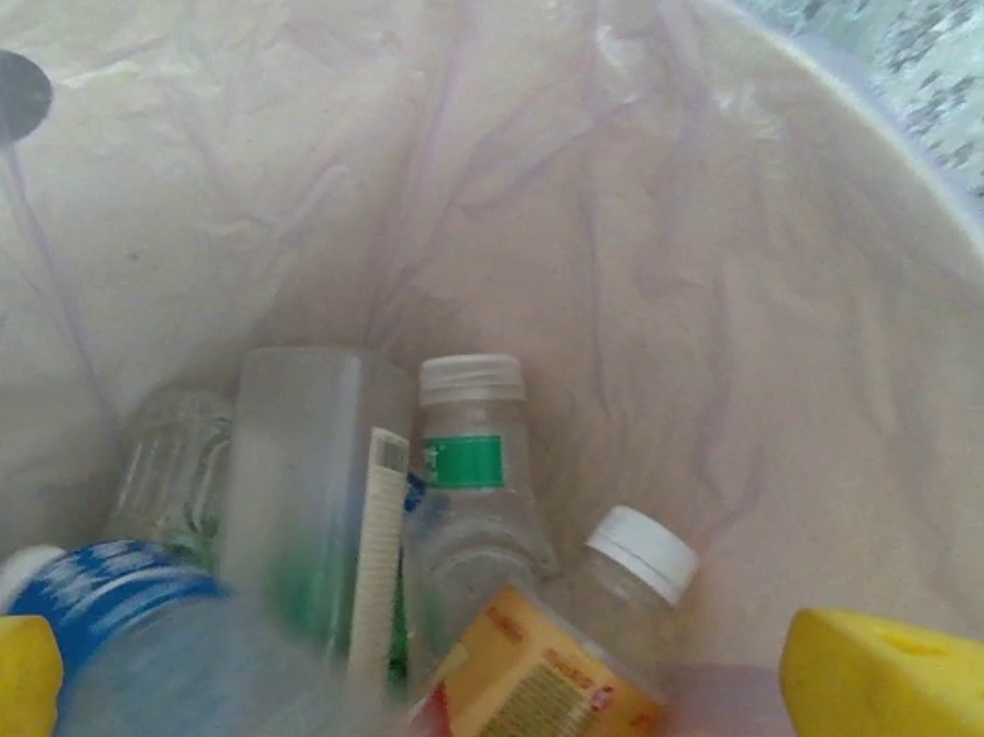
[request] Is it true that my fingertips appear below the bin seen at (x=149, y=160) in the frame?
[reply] yes
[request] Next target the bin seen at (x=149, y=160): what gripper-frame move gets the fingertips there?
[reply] 8.1 cm to the left / 3.9 cm up / 15.6 cm forward
